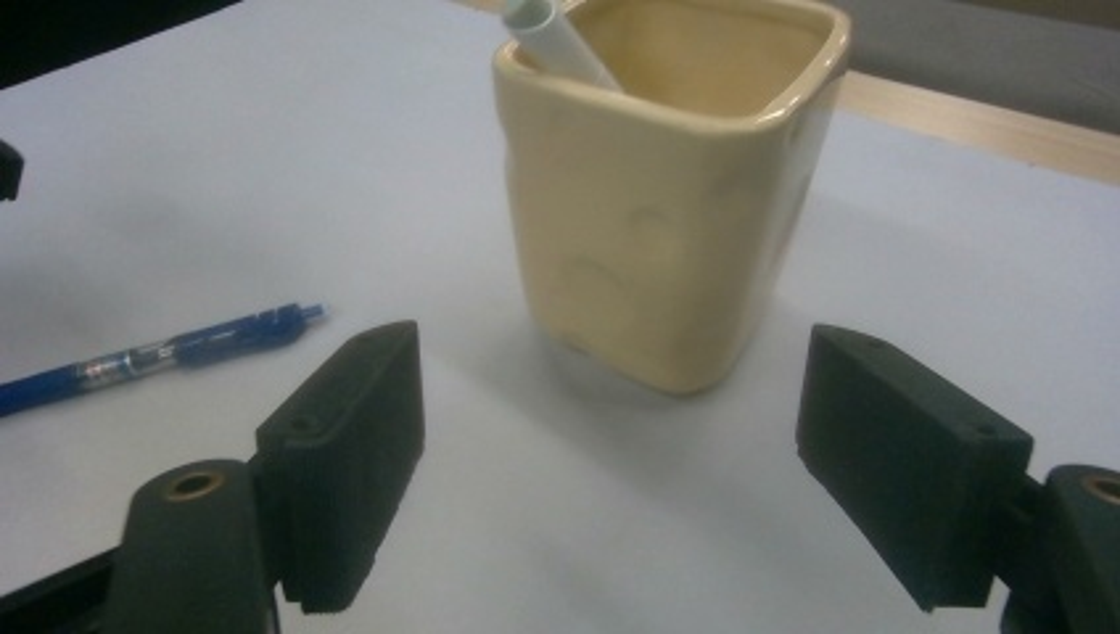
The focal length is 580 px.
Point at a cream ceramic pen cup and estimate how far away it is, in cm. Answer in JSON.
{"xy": [674, 186], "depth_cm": 14.0}
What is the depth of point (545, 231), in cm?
17.9
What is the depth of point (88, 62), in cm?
42.8
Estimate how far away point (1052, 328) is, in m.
0.226
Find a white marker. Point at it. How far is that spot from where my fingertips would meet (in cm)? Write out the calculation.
Where the fingertips would meet: at (604, 350), depth ≈ 11.2 cm
White marker: at (561, 40), depth ≈ 14.0 cm
Ahead = object depth - fingertip depth = 14.0 - 11.2 = 2.8 cm
Right of the fingertips ≈ -0.8 cm
Down from the fingertips ≈ -7.4 cm
Distance = √(ahead² + right² + down²) = √(2.8² + (-0.8)² + (-7.4)²) = 8.0 cm
